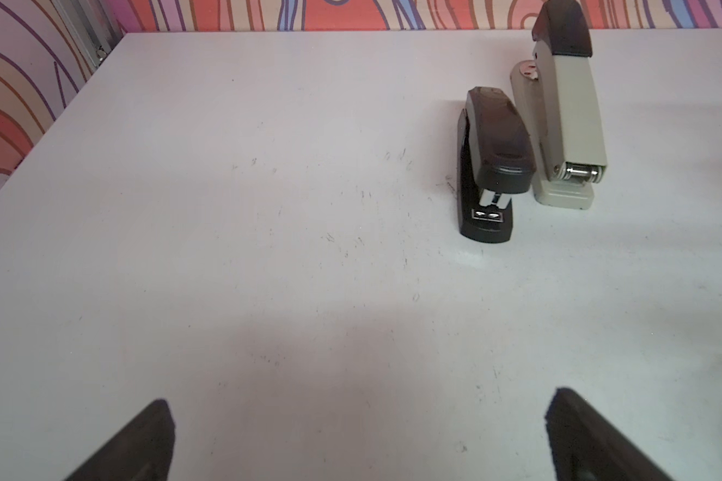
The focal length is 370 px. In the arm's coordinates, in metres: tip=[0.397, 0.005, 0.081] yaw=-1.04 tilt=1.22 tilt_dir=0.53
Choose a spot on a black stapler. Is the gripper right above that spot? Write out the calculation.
Black stapler: at (494, 149)
Where the gripper would land: (346, 473)
Offset right in the image ≈ 0.078 m
Offset up in the image ≈ 0.125 m
Image right, in the arm's axes = (cos(yaw), sin(yaw)) = (cos(-1.04), sin(-1.04)) = (0.506, -0.862)
Image up, in the arm's axes = (-sin(yaw), cos(yaw)) = (0.862, 0.506)
Move = offset right * image right + offset up * image up = 0.078 * (0.506, -0.862) + 0.125 * (0.862, 0.506) = (0.147, -0.004) m
New position = tip + move = (0.397, 0.005) + (0.147, -0.004) = (0.544, 0.001) m
Length of the move = sqrt(0.147^2 + (-0.004)^2) = 0.147 m
Lined up (within 0.02 m)? 0.147 >= 0.02, so no
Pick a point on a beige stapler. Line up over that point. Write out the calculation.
Beige stapler: at (552, 84)
Where the gripper would land: (346, 473)
Offset right in the image ≈ 0.136 m
Offset up in the image ≈ 0.192 m
Image right, in the arm's axes = (cos(yaw), sin(yaw)) = (cos(-1.04), sin(-1.04)) = (0.506, -0.862)
Image up, in the arm's axes = (-sin(yaw), cos(yaw)) = (0.862, 0.506)
Move = offset right * image right + offset up * image up = 0.136 * (0.506, -0.862) + 0.192 * (0.862, 0.506) = (0.234, -0.020) m
New position = tip + move = (0.397, 0.005) + (0.234, -0.020) = (0.631, -0.015) m
Length of the move = sqrt(0.234^2 + (-0.020)^2) = 0.235 m
Lined up before the move (within 0.02 m)? 0.235 >= 0.02, so no
